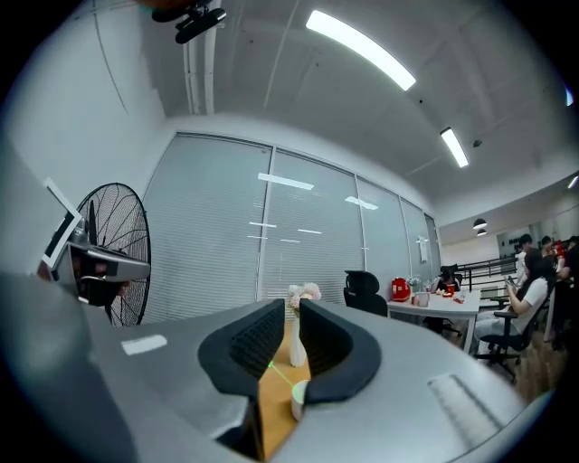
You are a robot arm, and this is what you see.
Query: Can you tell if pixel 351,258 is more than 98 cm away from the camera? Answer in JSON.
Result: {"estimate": true}
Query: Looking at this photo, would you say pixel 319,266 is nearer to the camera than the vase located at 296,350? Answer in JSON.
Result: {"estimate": false}
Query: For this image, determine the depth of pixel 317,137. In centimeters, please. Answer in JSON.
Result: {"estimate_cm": 168.7}
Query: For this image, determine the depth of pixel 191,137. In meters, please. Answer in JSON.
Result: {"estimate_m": 1.105}
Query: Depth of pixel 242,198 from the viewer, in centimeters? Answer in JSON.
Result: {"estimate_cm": 113.7}
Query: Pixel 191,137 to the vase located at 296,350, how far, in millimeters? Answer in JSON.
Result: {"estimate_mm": 1934}
